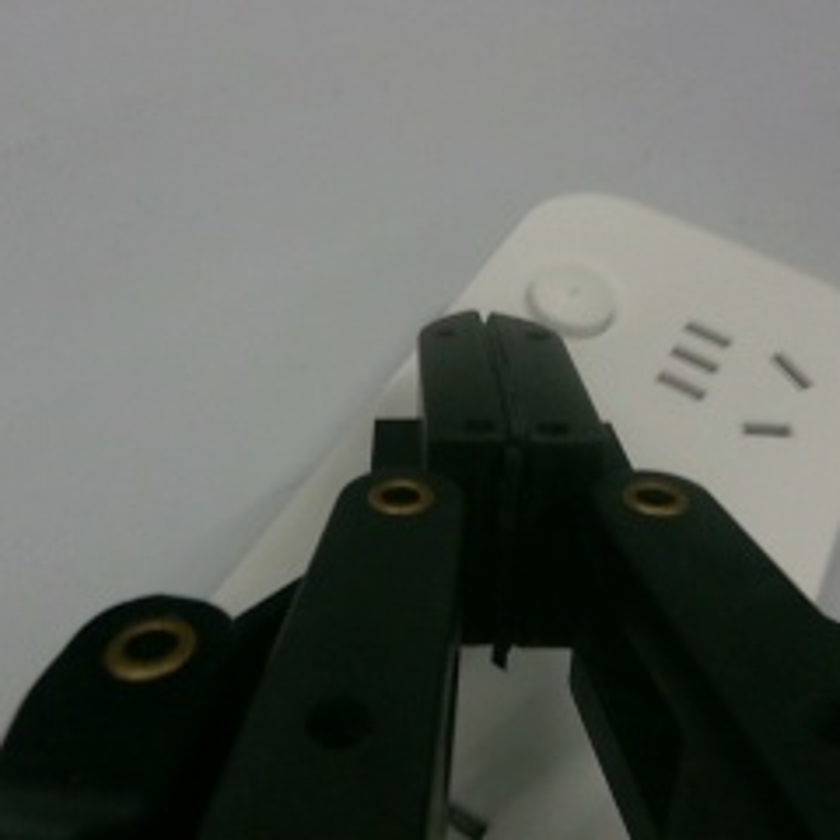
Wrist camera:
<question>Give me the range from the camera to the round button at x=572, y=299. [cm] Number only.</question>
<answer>12.7</answer>
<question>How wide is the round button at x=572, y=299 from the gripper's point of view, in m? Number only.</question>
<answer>0.014</answer>
